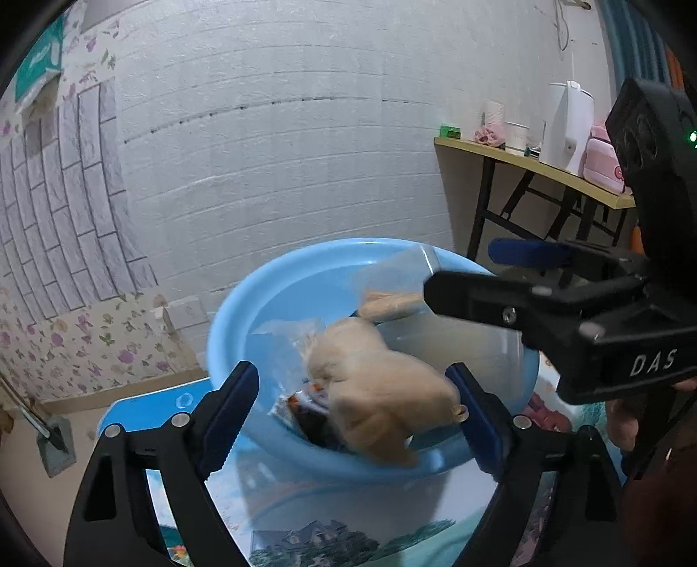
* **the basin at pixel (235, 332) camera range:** 19.8 cm
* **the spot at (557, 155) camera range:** 39.5 cm
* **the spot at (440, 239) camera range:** 96.3 cm
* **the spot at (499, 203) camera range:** 94.3 cm
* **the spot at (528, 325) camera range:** 7.1 cm
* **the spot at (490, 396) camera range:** 8.3 cm
